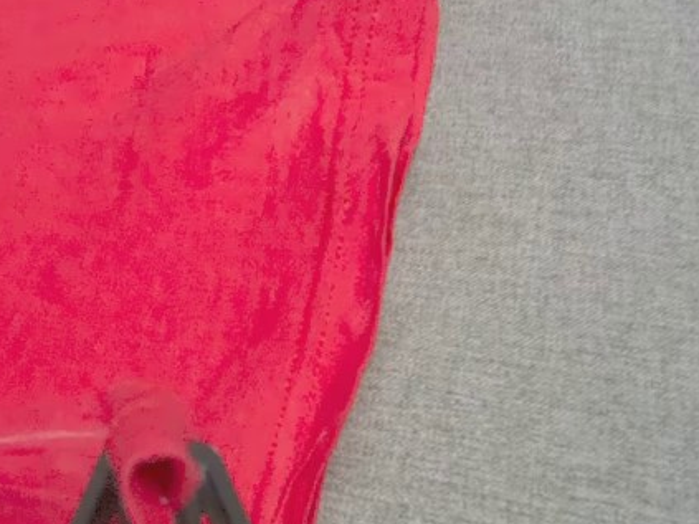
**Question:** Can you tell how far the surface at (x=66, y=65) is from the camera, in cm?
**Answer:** 23.0 cm

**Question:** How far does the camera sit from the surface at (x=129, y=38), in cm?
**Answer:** 23.8 cm

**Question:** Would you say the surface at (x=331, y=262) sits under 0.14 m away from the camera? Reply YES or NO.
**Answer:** NO

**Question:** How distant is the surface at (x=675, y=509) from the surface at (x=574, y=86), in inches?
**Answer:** 4.6 in

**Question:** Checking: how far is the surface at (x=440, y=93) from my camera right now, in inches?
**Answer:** 9.3 in

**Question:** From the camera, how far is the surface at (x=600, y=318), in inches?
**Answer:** 7.7 in

